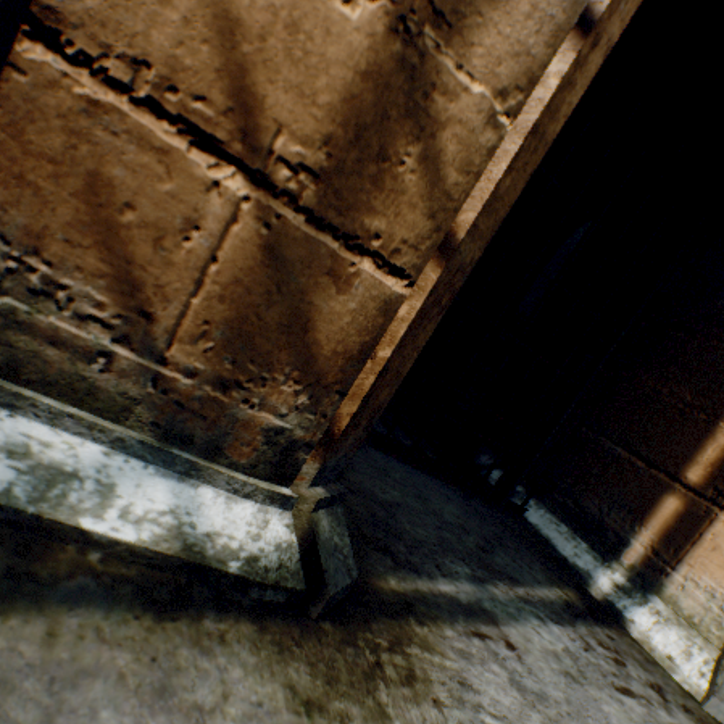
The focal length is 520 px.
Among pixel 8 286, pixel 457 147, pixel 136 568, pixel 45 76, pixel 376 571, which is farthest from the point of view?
pixel 376 571

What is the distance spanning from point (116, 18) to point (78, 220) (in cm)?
25

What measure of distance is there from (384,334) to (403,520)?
0.96 m

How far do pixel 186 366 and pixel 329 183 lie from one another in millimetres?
368

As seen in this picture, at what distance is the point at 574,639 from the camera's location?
155 cm

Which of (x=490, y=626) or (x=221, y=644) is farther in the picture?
(x=490, y=626)

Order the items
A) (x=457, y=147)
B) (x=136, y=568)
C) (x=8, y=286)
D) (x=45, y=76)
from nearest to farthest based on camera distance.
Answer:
(x=45, y=76), (x=8, y=286), (x=136, y=568), (x=457, y=147)

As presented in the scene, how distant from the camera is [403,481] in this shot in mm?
2146

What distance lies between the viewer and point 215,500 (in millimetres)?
891

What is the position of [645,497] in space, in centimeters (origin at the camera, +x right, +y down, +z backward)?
(130, 63, -227)

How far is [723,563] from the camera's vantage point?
1872 mm

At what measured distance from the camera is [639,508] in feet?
7.43

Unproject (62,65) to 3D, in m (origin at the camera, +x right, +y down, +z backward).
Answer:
(-0.38, -0.37, -0.71)

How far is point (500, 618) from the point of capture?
1386 mm

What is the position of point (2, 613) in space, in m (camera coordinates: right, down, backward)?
(-0.44, 0.31, -0.61)

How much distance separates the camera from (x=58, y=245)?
29.9 inches

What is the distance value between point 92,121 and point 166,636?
710mm

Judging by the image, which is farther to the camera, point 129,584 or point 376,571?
point 376,571

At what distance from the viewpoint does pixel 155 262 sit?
2.62 feet

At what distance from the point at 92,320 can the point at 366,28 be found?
580 mm

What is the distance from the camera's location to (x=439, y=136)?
86 cm

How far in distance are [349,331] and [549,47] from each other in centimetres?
56
